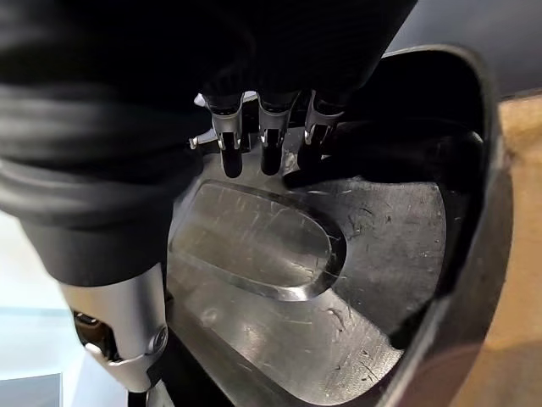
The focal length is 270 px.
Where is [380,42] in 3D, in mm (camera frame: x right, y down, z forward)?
(31, -45, 69)

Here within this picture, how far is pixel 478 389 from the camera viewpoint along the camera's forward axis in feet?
0.318

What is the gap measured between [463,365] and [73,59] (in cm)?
13.1

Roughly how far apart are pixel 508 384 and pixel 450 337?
40 millimetres

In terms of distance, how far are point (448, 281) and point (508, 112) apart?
9.5 cm

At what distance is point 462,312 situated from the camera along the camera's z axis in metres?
0.081

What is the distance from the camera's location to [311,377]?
5.58 inches

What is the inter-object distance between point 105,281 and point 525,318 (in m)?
0.138

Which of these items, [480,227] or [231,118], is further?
[231,118]

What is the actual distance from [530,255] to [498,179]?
44 millimetres

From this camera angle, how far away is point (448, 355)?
8.2 centimetres

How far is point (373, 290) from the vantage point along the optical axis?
13.0cm

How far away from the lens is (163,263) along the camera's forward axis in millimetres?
75

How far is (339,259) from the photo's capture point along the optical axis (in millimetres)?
155

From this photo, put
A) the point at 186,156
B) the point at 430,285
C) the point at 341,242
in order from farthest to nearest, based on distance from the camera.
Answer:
the point at 341,242
the point at 430,285
the point at 186,156

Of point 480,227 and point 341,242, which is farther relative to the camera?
point 341,242

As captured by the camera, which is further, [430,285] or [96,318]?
[430,285]

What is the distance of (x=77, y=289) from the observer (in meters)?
0.065

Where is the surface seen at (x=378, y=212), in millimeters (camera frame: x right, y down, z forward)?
(64, -2, 142)

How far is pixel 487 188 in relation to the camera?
78 mm

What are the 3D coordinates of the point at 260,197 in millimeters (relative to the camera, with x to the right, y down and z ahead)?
(2, -16, 231)

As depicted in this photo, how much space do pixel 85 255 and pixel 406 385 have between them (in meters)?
0.091

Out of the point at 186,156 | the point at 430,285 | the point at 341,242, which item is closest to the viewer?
the point at 186,156
